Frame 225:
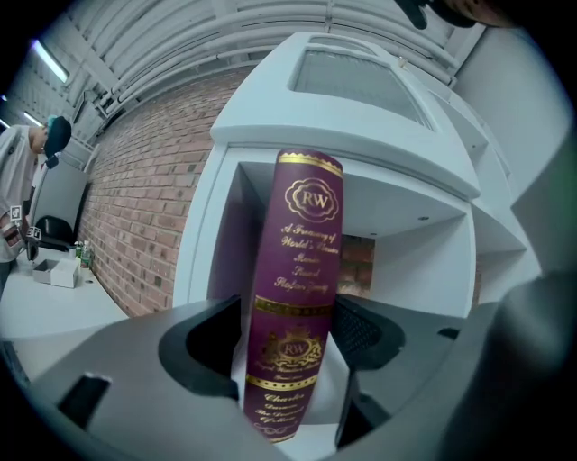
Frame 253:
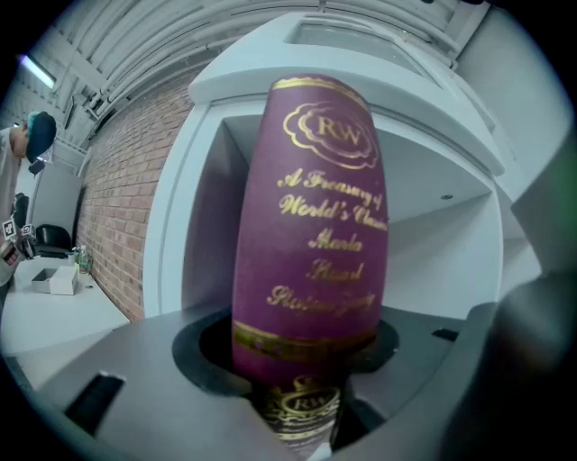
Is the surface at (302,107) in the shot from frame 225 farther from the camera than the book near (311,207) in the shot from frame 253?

yes

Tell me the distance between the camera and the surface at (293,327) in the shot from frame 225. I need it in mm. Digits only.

60

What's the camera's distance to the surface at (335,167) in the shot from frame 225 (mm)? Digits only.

89

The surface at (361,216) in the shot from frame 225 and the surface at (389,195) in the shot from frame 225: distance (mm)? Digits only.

72

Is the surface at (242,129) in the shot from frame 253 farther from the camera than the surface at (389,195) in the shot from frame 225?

no

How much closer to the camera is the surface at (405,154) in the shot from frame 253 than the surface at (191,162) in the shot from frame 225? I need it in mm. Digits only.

396

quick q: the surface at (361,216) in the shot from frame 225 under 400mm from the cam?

yes

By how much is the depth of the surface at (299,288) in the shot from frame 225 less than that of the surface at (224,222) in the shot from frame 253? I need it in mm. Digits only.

27

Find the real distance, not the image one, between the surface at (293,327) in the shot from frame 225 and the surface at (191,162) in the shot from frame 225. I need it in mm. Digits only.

670

